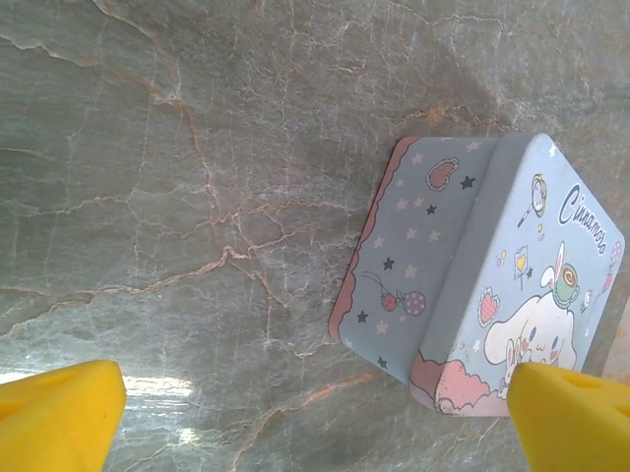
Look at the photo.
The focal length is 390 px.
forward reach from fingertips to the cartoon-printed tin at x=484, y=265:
68 millimeters
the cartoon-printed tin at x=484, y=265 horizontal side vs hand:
right
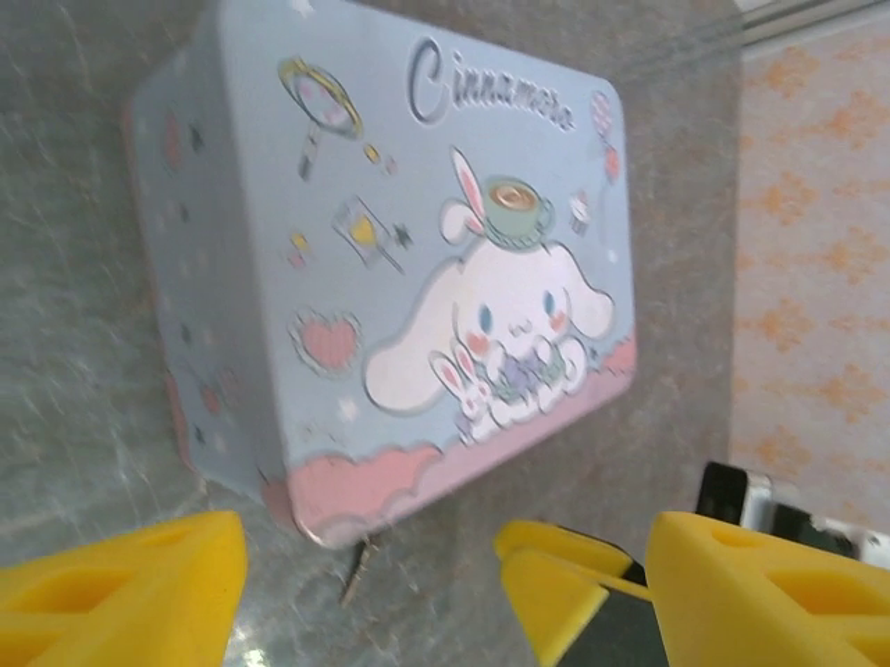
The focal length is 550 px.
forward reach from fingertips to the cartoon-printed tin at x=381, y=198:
68 millimeters
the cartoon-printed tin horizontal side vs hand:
left
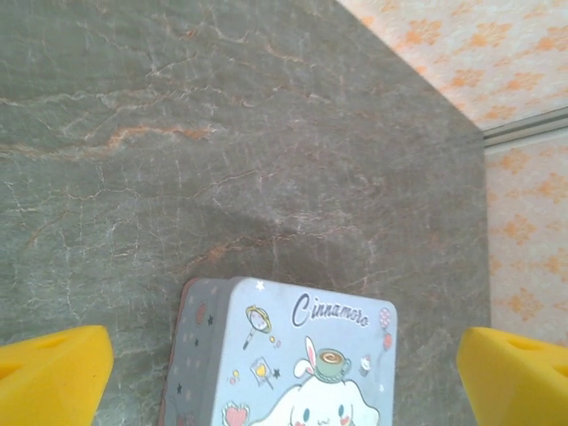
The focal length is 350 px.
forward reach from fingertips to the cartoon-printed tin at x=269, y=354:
88 millimeters
